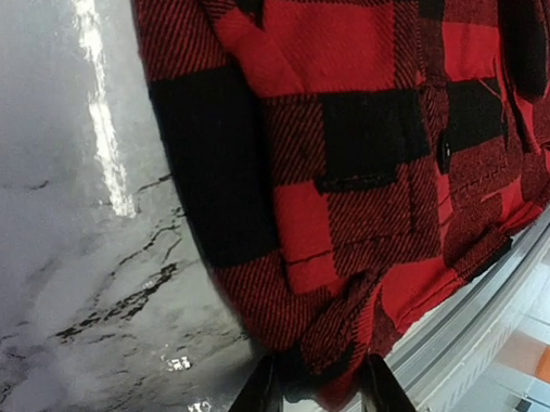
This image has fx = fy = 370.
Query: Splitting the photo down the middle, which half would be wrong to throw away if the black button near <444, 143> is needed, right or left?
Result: right
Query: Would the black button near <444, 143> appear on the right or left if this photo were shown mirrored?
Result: left
